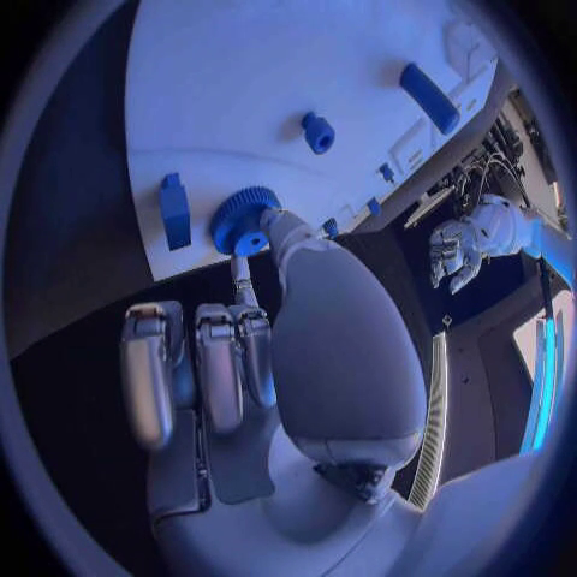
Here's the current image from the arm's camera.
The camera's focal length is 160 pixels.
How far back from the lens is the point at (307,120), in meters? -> 0.066 m
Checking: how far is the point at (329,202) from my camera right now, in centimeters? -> 18.2 cm
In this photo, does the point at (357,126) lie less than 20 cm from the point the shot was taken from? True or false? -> True
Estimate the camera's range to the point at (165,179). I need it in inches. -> 2.4 in
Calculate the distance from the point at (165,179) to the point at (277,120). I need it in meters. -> 0.060 m
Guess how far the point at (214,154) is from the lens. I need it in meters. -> 0.066 m
